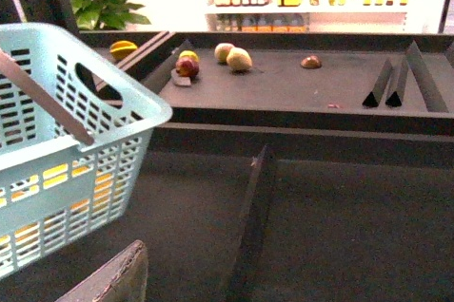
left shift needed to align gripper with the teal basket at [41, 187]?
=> yes
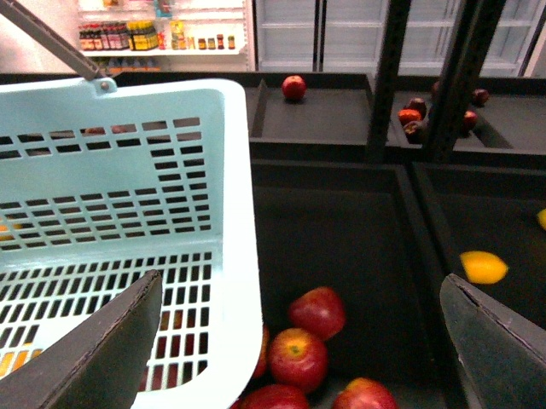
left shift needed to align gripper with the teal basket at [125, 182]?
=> yes
